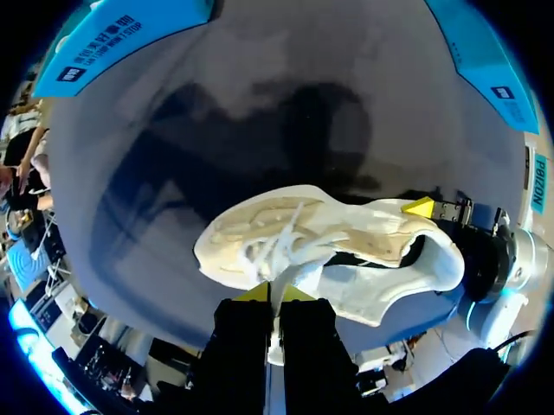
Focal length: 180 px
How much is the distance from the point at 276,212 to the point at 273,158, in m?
0.068 meters.
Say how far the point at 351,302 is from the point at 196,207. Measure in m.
0.208 meters.
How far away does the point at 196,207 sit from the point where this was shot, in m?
0.212 meters.
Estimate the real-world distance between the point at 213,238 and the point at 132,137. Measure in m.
0.192 meters.
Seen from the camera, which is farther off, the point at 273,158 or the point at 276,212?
The point at 273,158.
